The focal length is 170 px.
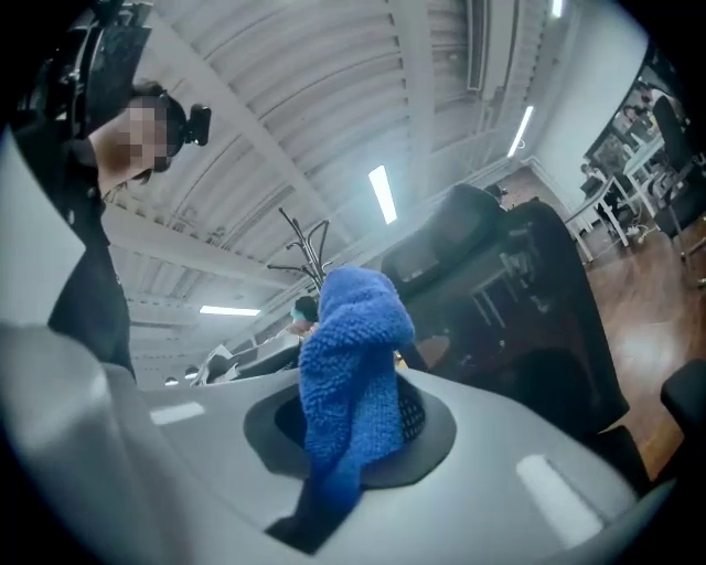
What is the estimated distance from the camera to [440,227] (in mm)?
371

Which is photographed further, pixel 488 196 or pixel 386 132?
pixel 386 132

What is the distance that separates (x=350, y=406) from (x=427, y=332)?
0.370m

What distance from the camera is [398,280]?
17.57 inches

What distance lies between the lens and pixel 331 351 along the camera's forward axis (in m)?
0.065

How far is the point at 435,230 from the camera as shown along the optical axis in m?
0.384

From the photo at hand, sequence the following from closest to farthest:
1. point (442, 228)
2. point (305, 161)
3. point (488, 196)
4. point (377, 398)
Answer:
point (377, 398), point (488, 196), point (442, 228), point (305, 161)

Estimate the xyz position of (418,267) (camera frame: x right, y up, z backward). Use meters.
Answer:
(0.165, 0.032, -0.413)

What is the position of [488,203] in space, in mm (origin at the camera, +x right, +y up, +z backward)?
(264, 151, -261)

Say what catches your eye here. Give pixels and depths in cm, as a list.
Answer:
- blue terry cloth (353,376): 6.4 cm

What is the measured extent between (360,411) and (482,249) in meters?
0.374

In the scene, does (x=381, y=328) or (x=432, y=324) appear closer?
(x=381, y=328)

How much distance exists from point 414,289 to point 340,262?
307.9cm

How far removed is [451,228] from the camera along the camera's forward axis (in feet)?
1.129

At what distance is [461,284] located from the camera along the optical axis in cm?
32.9

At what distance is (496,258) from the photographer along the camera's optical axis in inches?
10.74

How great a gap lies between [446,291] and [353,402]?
0.361 meters

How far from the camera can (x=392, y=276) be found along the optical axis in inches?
18.03
